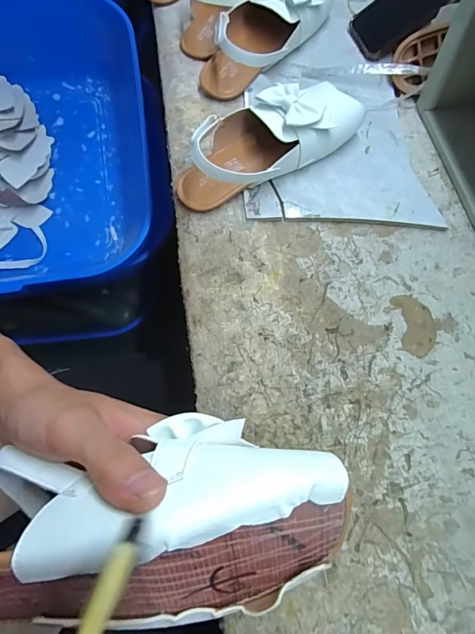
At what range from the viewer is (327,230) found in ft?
1.31

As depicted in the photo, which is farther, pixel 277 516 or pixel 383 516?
pixel 383 516

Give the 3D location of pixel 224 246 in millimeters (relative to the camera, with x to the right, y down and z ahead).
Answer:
(-12, -73, 396)

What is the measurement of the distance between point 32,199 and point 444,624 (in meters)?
0.89

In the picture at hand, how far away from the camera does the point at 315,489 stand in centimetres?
18.4

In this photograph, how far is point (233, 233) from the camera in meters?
0.40

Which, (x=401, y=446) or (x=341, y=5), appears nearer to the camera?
(x=401, y=446)

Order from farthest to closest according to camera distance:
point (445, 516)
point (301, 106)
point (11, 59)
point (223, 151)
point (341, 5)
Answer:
1. point (11, 59)
2. point (341, 5)
3. point (223, 151)
4. point (301, 106)
5. point (445, 516)

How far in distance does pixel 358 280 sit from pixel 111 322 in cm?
68.9

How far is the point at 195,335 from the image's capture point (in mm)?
370

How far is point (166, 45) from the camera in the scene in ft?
1.61

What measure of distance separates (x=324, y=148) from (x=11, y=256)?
0.68 meters

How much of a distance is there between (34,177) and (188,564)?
827mm

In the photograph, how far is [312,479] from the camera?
0.19 metres

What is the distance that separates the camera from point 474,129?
1.412 feet

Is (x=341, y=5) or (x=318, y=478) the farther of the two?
(x=341, y=5)

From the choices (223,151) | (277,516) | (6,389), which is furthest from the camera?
(223,151)

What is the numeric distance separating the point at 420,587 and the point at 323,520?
0.17m

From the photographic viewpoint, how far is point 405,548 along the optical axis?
30.6cm

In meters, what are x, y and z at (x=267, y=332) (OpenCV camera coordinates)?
(0.029, 0.013, 0.367)

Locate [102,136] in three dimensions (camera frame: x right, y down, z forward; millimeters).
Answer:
(-295, -400, 848)

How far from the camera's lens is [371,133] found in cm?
42.6

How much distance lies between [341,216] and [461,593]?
32.5 centimetres
